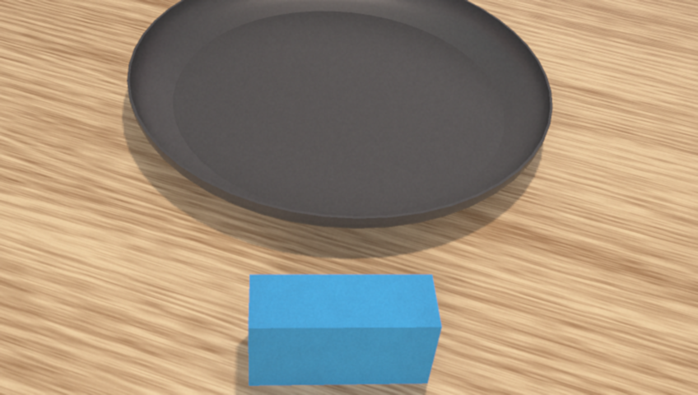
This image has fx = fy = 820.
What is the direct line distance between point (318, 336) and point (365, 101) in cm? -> 19.1 centimeters.
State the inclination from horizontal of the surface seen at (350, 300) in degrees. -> 0 deg.
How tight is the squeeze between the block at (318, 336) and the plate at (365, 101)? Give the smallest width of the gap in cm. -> 4.5 centimeters.
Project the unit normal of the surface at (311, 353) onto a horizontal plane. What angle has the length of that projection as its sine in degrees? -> 90 deg.
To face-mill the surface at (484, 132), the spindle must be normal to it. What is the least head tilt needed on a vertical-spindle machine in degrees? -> 0 deg.
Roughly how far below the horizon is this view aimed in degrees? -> 43 deg.
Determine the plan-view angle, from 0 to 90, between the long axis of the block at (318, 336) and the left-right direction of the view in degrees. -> 4 deg.
